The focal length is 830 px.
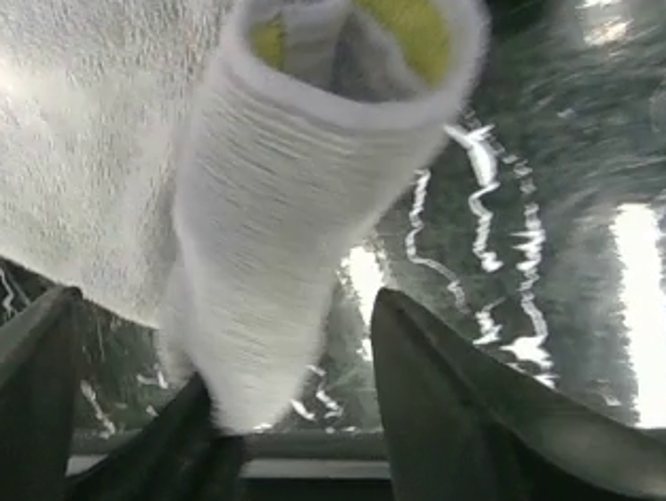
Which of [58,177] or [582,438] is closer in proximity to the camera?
[582,438]

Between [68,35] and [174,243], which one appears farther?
[174,243]

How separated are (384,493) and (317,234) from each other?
0.512 feet

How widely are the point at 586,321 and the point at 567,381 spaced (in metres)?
0.023

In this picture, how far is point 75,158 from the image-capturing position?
19.8 cm

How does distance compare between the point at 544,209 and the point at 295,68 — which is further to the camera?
the point at 544,209

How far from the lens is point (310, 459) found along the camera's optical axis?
283mm

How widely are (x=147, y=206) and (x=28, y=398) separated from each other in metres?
0.102

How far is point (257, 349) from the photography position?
183mm

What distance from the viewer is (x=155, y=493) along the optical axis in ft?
0.594

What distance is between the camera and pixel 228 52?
143 millimetres

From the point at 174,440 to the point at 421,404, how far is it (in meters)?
0.093

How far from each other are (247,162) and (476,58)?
0.046m

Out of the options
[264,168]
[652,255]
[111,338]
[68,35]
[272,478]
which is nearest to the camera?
[264,168]

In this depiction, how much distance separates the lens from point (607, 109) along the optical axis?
0.173 m

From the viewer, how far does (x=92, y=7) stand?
0.561ft

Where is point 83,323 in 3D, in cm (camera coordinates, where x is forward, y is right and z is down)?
(25.2, -7.7, 2.3)

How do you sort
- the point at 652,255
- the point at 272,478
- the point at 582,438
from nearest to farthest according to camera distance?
the point at 582,438, the point at 652,255, the point at 272,478

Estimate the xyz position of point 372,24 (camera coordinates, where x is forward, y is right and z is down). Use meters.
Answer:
(0.159, 0.007, -0.043)

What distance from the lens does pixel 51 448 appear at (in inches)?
4.73

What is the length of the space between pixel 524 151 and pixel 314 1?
0.060 meters

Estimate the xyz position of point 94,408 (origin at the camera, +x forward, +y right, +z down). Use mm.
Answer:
(282, -82, 54)

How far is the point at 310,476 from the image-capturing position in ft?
0.953
